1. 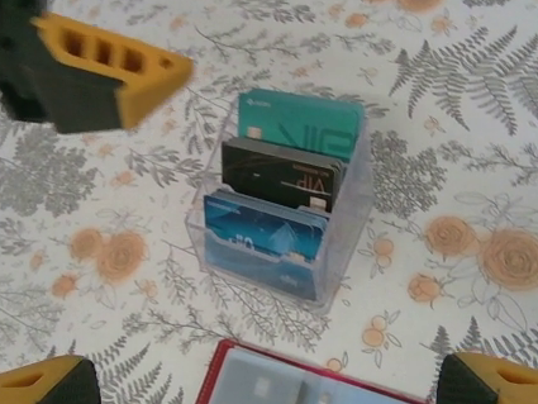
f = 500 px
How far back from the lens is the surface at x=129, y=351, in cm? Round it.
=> 37cm
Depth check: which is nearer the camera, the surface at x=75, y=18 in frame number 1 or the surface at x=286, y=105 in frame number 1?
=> The surface at x=286, y=105 in frame number 1
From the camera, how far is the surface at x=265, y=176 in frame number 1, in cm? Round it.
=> 33cm
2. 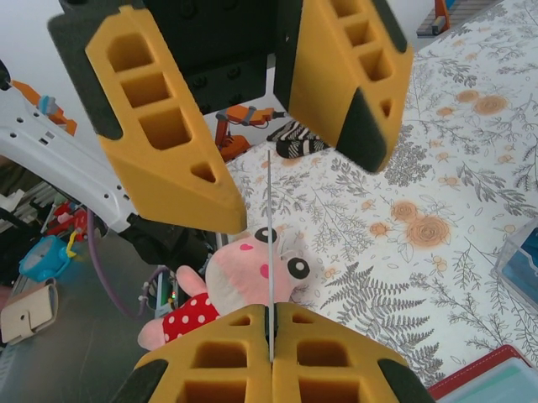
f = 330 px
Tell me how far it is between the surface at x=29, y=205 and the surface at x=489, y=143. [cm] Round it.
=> 132cm
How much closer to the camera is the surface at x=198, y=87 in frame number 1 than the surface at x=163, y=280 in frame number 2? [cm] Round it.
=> 7cm
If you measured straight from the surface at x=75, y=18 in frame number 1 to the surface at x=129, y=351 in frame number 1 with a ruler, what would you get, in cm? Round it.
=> 44cm
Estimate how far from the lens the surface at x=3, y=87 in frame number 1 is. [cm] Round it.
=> 21cm
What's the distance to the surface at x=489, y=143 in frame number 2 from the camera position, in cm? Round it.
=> 41cm
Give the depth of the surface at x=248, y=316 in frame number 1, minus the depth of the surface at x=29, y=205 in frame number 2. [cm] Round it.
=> -79cm
